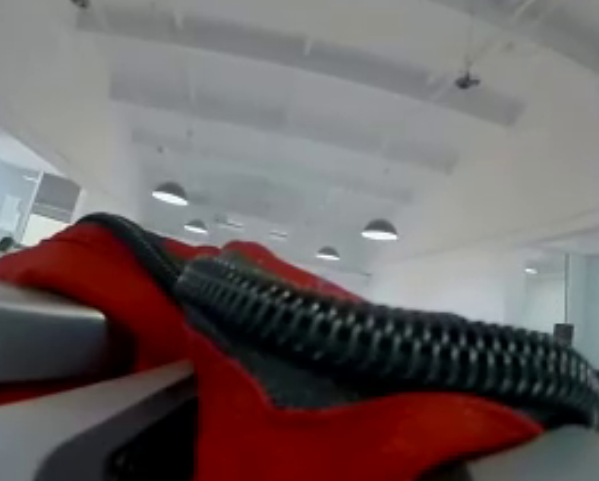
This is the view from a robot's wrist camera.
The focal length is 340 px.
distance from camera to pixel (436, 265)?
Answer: Pixel (436, 265) appears at a camera distance of 5.81 metres.
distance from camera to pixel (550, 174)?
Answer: Pixel (550, 174) appears at a camera distance of 3.39 metres.
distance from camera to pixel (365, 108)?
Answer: Pixel (365, 108) appears at a camera distance of 4.32 metres.
